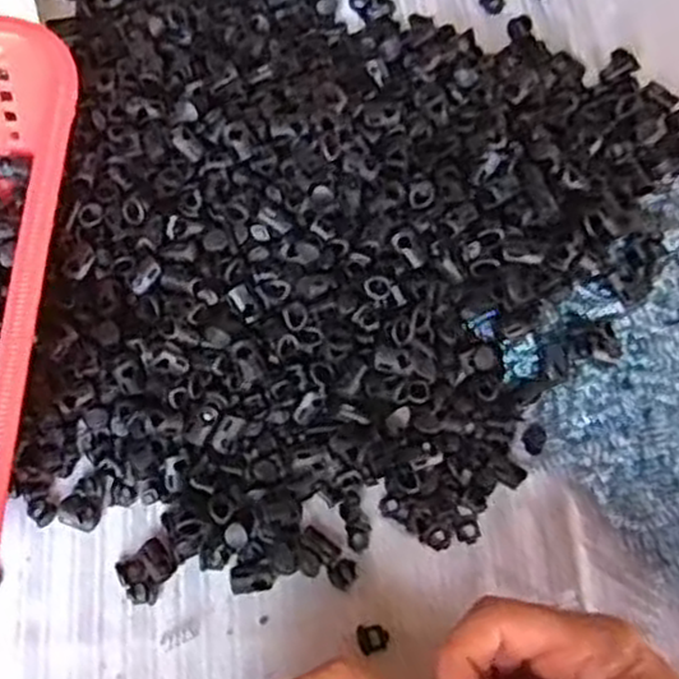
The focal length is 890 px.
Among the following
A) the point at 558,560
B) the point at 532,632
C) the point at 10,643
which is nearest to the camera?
the point at 532,632

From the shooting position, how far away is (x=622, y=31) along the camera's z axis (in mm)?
557

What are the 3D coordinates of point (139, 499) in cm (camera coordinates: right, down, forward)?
(-9.9, 7.9, 42.0)

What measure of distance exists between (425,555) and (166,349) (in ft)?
0.517

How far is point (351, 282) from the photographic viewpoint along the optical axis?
44.2cm

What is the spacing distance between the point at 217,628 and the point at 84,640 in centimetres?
6.3

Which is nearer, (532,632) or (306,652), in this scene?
(532,632)

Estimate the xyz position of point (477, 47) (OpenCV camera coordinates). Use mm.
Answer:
(74, -166, 538)

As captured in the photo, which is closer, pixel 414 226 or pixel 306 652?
pixel 306 652

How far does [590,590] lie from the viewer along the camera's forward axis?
0.434 meters

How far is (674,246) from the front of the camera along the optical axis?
470 mm

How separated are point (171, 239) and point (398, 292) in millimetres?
114

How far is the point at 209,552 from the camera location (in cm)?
41.3

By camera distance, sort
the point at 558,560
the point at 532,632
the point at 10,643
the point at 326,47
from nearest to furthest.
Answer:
1. the point at 532,632
2. the point at 10,643
3. the point at 558,560
4. the point at 326,47

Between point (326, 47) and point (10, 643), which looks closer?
point (10, 643)

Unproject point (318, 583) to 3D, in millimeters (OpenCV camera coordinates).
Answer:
(-12, 116, 416)

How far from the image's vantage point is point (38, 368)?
42.5 cm

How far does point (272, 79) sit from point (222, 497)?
0.227 meters

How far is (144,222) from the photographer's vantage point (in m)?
0.439

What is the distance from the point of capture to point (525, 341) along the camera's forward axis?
454mm

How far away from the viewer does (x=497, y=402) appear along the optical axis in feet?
1.486

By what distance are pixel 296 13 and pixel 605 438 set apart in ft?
0.972

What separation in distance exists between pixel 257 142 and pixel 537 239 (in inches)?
5.72
